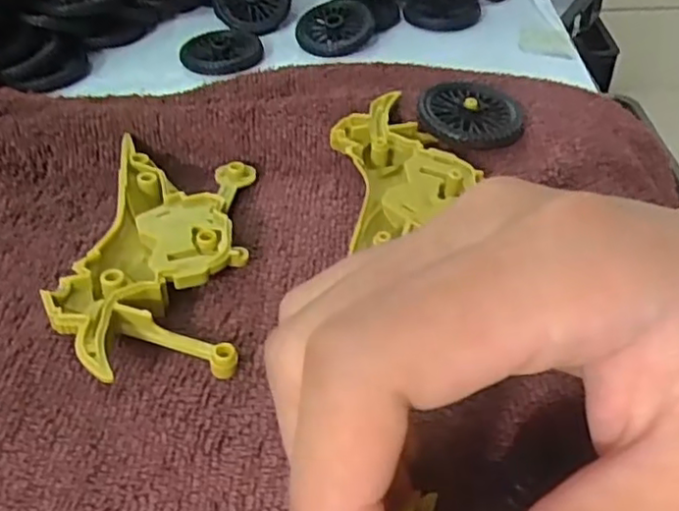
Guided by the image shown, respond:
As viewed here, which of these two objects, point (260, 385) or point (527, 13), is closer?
point (260, 385)

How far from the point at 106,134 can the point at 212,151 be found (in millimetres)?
39

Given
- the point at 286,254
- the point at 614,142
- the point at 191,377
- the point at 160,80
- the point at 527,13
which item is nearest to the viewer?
the point at 191,377

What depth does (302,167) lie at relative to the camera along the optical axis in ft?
0.791

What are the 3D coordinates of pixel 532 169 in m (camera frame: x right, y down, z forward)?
(0.067, -0.030, 0.229)

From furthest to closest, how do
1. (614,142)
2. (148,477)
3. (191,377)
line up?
(614,142) > (191,377) > (148,477)

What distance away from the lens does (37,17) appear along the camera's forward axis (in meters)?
0.305

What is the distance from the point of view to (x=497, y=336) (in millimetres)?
94

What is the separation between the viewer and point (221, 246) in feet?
0.661

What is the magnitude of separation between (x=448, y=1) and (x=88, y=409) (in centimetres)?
27.0

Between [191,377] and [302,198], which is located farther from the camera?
[302,198]

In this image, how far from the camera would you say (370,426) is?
94 mm

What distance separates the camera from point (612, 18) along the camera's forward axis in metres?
1.951

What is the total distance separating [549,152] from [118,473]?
0.572 feet

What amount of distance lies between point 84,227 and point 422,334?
0.163 metres

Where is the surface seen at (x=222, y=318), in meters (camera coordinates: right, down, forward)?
(-0.034, 0.018, 0.190)

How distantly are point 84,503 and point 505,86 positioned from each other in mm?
215

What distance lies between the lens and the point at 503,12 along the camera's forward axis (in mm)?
344

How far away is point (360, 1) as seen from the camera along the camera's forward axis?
335mm

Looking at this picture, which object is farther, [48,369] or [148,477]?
[48,369]

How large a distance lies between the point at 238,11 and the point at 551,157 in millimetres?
185

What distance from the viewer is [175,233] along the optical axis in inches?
8.08

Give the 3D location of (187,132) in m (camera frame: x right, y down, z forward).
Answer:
(-0.056, -0.045, 0.242)
